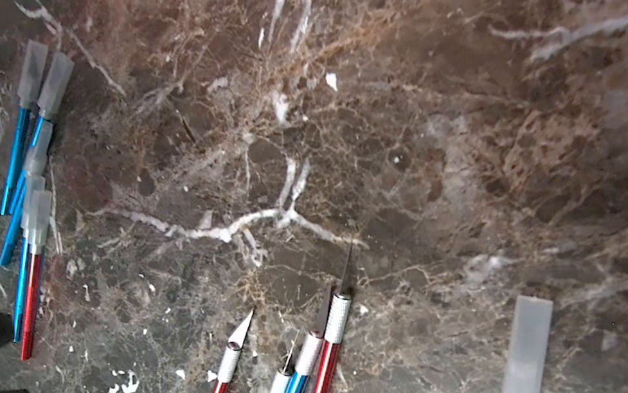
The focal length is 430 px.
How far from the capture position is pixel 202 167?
10.08 inches

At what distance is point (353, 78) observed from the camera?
198 mm

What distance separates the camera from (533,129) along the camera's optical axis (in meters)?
0.151

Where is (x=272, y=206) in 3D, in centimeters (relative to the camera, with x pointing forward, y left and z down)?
(22.3, 2.0, 0.6)

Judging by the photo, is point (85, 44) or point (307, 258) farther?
point (85, 44)

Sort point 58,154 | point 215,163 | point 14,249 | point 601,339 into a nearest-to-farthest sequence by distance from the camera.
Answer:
1. point 601,339
2. point 215,163
3. point 58,154
4. point 14,249

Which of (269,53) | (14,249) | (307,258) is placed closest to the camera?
(307,258)

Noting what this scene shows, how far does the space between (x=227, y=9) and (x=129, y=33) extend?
88mm

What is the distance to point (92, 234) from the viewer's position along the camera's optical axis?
12.75 inches

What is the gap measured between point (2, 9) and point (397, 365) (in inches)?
16.82

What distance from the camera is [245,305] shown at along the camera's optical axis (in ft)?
0.758

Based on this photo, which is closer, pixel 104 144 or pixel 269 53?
pixel 269 53

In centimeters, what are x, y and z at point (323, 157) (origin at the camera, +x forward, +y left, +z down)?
(20.6, -0.6, -1.5)

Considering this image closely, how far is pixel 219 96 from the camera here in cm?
24.9

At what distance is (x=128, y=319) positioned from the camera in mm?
296

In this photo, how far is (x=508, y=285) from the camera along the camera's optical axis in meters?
0.152

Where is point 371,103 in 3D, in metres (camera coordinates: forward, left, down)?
(0.192, -0.026, -0.035)

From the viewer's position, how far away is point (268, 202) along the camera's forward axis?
0.738ft

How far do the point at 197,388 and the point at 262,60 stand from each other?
176mm

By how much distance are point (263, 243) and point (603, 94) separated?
156 mm

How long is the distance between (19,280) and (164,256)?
0.606 feet

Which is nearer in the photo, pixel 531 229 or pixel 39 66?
pixel 531 229

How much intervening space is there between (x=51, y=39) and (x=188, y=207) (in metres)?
0.193
